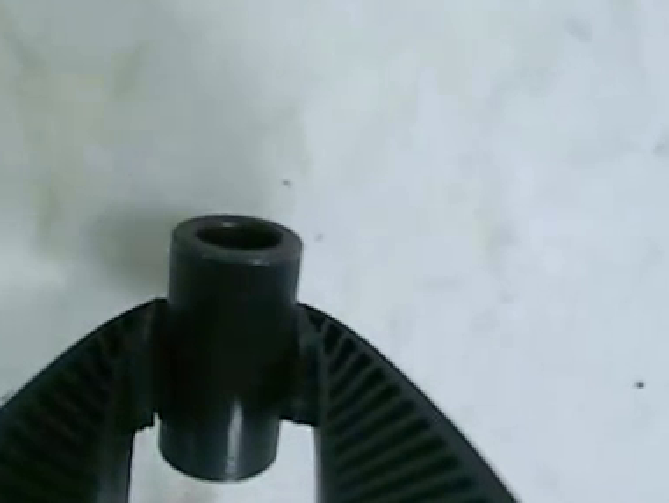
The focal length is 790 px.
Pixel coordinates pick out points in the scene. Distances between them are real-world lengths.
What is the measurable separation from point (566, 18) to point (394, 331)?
59 millimetres

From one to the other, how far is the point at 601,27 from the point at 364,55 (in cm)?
3.7

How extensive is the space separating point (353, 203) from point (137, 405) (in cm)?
4.8

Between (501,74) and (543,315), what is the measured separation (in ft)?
0.142

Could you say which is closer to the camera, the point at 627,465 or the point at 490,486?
the point at 490,486

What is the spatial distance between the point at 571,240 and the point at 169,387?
0.235 feet

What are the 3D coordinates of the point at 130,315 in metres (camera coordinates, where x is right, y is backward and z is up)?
(-0.033, -0.127, -0.010)

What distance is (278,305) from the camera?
0.386 ft

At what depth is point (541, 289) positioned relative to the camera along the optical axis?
14.2 cm

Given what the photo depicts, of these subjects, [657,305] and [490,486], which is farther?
[657,305]

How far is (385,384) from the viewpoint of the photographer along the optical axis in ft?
0.369

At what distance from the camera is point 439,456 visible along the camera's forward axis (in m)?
0.100

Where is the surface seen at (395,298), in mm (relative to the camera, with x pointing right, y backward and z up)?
(11, -140, -8)

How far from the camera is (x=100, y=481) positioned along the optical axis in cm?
9.5

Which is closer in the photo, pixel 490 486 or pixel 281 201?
pixel 490 486

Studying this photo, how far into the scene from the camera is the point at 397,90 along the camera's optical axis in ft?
0.419

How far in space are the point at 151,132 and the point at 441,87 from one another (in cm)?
4.7

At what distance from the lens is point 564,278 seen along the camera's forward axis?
141 mm

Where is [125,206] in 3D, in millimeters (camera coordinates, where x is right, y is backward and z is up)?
(-35, -130, 8)

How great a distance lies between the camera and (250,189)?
131mm

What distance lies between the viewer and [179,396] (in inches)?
4.81
